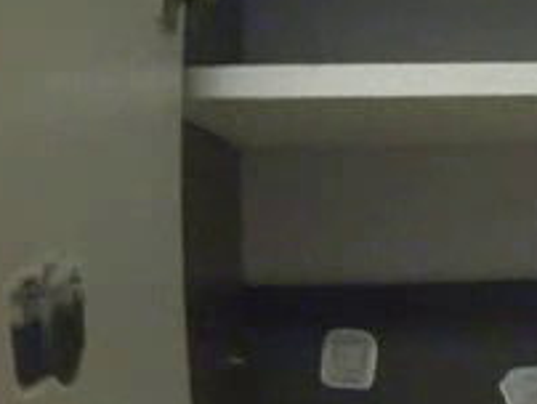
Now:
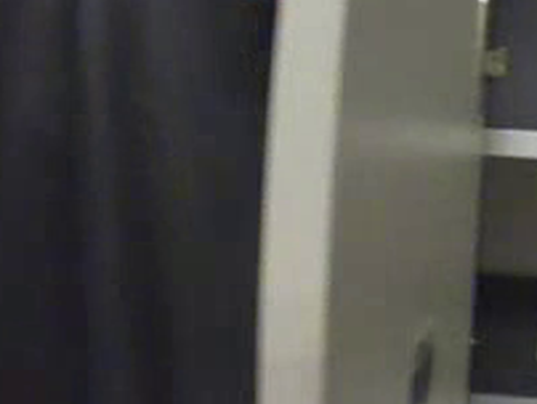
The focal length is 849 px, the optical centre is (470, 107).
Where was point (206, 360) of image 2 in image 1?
out of view
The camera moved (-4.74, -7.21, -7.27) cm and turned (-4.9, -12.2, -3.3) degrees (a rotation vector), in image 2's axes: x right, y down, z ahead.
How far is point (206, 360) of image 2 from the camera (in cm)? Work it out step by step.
Same point in image 1: out of view, so can't triangulate
Depth ≈ 76.8 cm
